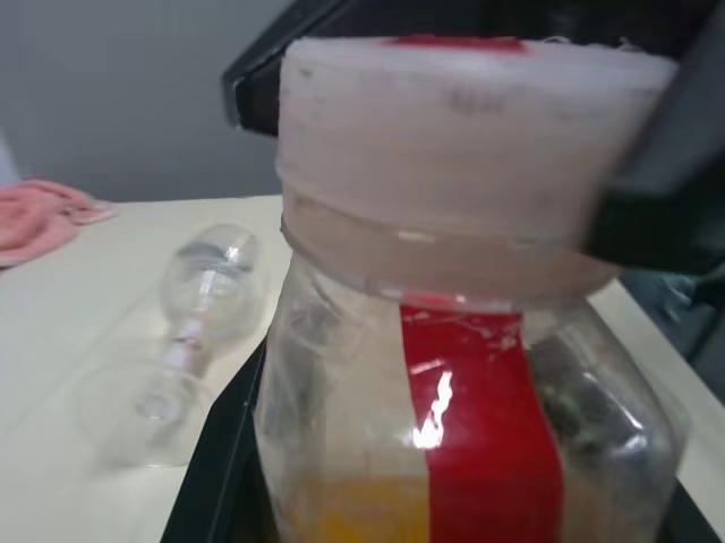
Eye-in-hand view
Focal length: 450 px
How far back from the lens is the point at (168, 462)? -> Somewhere near 22.9 cm.
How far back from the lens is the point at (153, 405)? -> Somewhere near 26.3 cm.
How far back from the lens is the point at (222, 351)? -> Somewhere near 30.7 cm.
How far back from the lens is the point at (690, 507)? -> Somewhere near 6.1 cm.
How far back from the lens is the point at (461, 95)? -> Somewhere near 5.6 cm.
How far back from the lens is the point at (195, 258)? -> Somewhere near 32.0 cm.
